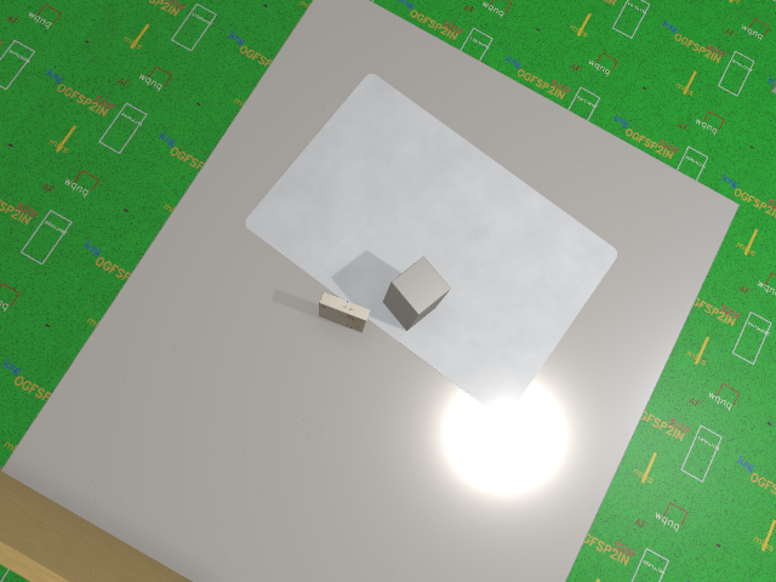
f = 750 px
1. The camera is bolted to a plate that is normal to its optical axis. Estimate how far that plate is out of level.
13 deg
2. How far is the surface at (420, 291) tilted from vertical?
90 deg
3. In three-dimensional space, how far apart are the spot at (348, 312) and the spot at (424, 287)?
11.8 centimeters
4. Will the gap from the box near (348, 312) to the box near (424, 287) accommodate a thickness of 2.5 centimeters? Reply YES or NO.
YES
